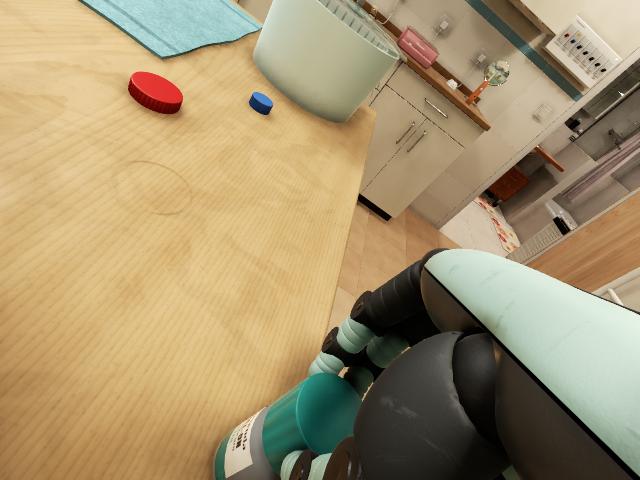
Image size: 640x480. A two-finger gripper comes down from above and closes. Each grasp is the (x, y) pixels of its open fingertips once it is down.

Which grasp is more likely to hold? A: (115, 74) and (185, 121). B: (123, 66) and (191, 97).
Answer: A

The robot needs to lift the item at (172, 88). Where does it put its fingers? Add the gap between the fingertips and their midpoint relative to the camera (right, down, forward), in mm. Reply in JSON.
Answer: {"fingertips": [[117, 79], [189, 111]], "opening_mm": 76, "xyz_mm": [-186, -163, 388]}

